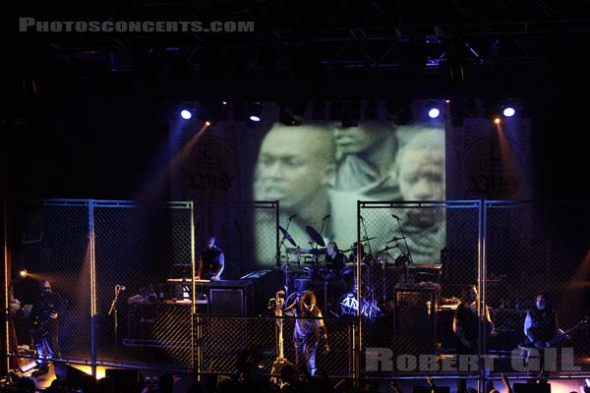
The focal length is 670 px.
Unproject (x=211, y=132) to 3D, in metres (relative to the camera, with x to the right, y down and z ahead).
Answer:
(-2.50, -1.94, 20.23)

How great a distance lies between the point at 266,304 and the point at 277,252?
187cm

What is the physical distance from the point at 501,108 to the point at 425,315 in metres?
6.14

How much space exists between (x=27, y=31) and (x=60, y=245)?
231 inches

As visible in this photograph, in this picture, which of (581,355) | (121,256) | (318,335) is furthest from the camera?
(121,256)

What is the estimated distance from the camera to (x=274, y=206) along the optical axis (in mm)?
20078

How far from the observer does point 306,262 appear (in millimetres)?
18781

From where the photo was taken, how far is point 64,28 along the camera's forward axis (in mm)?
11258

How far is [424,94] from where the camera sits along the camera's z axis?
13695 mm

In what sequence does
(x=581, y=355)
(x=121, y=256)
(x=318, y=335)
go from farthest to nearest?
1. (x=121, y=256)
2. (x=581, y=355)
3. (x=318, y=335)

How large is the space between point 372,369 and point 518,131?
906cm

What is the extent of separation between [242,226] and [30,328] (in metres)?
8.11

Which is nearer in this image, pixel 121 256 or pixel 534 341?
pixel 534 341

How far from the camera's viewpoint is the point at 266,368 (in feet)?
42.0

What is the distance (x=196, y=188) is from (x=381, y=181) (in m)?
5.57

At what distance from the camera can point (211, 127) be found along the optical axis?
20.2 metres

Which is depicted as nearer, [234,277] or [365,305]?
[365,305]

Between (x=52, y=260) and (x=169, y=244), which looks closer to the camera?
(x=52, y=260)

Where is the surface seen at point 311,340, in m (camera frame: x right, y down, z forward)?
(0.31, 2.73, 12.72)

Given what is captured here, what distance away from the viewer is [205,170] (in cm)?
2030

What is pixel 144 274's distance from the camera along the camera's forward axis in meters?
17.9

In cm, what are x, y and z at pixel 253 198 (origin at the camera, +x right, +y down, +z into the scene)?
(-126, 7, 2028)

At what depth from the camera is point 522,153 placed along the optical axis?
61.0ft
